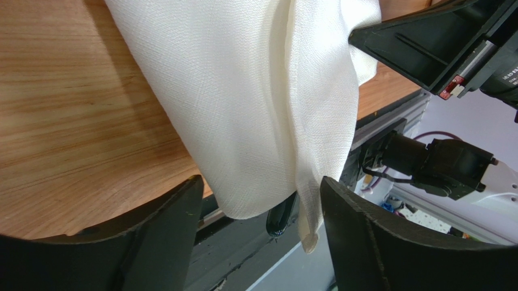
Are the gripper fingertips closer than 4 centimetres to the cloth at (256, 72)? Format: JSON
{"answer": false}
